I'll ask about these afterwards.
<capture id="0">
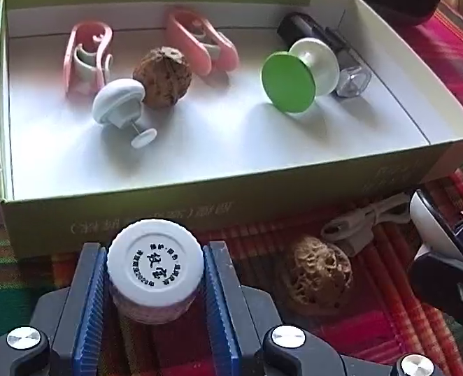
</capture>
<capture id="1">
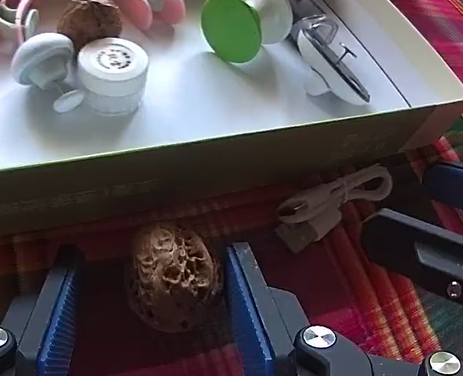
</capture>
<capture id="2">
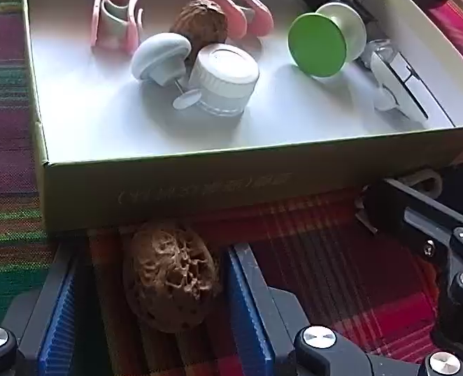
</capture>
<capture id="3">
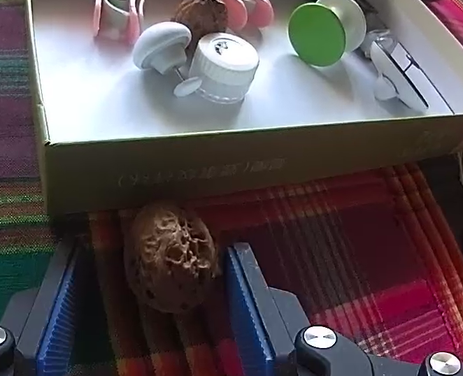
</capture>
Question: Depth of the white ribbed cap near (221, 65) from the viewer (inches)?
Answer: 6.5 inches

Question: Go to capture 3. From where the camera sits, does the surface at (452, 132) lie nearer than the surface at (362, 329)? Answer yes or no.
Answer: No

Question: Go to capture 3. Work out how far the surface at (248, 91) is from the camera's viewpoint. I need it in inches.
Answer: 7.2 inches

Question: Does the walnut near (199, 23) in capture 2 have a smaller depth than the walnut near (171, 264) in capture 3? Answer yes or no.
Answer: No

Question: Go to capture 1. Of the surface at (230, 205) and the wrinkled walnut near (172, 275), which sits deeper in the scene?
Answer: The surface at (230, 205)

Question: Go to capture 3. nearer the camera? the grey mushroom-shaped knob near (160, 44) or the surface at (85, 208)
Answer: The surface at (85, 208)

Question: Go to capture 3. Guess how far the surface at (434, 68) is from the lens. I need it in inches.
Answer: 9.9 inches

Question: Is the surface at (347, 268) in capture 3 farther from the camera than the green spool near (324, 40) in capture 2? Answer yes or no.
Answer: No

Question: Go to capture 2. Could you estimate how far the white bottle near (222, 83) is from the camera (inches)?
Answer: 6.5 inches

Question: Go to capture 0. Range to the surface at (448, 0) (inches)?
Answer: 20.4 inches

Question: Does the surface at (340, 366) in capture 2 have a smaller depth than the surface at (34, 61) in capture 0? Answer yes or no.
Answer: Yes

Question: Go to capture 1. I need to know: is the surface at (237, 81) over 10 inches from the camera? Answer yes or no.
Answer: No

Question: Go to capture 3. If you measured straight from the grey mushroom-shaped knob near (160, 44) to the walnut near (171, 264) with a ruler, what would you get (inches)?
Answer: 3.5 inches

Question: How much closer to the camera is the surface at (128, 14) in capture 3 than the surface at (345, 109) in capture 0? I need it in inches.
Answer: 2.9 inches

